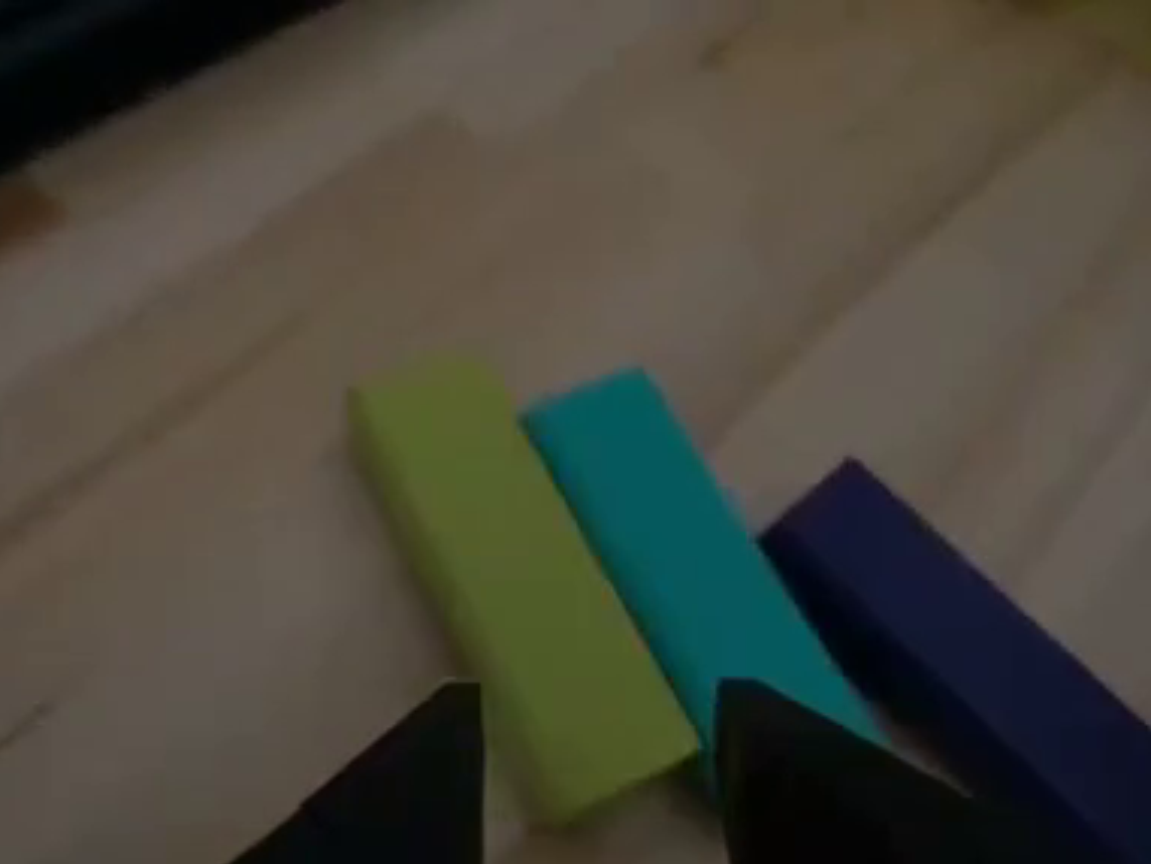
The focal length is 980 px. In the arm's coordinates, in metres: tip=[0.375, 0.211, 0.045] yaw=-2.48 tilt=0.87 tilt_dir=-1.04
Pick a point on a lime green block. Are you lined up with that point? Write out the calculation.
Lime green block: at (587, 726)
Where the gripper would land if lowered straight down: (553, 795)
Gap right in the image: about 0.005 m
Gap up in the image: about 0.009 m
Image right, in the arm's axes = (cos(yaw), sin(yaw)) = (cos(-2.48), sin(-2.48)) = (-0.789, -0.614)
Image up, in the arm's axes = (-sin(yaw), cos(yaw)) = (0.614, -0.789)
Move = gap right * image right + gap up * image up = 0.005 * (-0.789, -0.614) + 0.009 * (0.614, -0.789) = (0.002, -0.010) m
Goal = tip + move = (0.375, 0.211) + (0.002, -0.010) = (0.377, 0.201) m
Distance to move = sqrt(0.002^2 + (-0.010)^2) = 0.010 m
Lined up (within 0.02 m)? 0.010 < 0.02, so yes
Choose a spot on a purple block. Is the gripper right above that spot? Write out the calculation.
Purple block: at (938, 644)
Where the gripper would land if lowered straight down: (553, 795)
Gap right in the image: about 0.060 m
Gap up in the image: about 0.025 m
Image right, in the arm's axes = (cos(yaw), sin(yaw)) = (cos(-2.48), sin(-2.48)) = (-0.789, -0.614)
Image up, in the arm's axes = (-sin(yaw), cos(yaw)) = (0.614, -0.789)
Move = gap right * image right + gap up * image up = 0.060 * (-0.789, -0.614) + 0.025 * (0.614, -0.789) = (-0.032, -0.057) m
Goal = tip + move = (0.375, 0.211) + (-0.032, -0.057) = (0.343, 0.154) m
Distance to move = sqrt((-0.032)^2 + (-0.057)^2) = 0.065 m
Lined up (within 0.02 m)? 0.065 >= 0.02, so no
